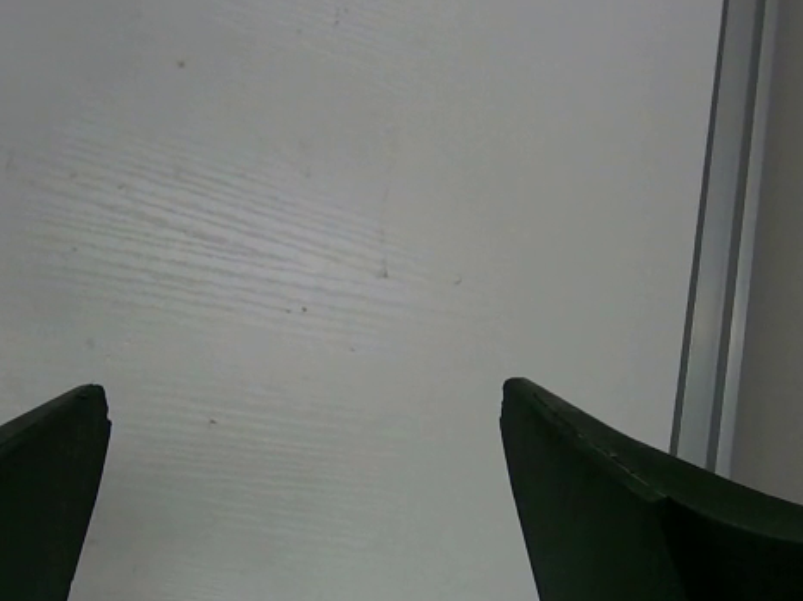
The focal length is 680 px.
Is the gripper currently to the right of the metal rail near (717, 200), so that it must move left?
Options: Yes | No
No
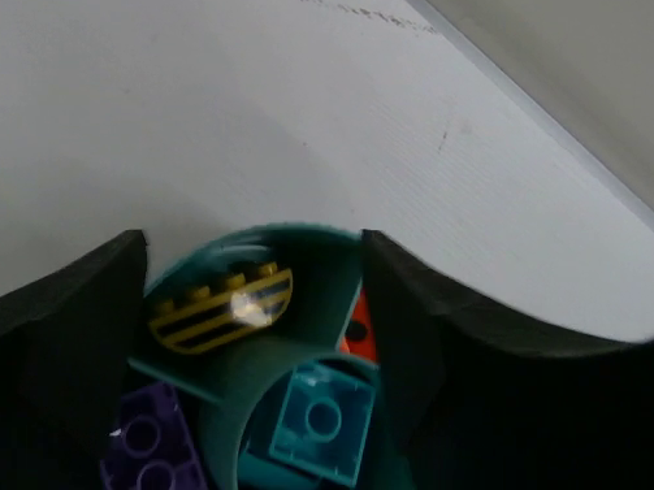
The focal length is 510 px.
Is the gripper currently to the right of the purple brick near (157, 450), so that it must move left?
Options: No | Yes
Yes
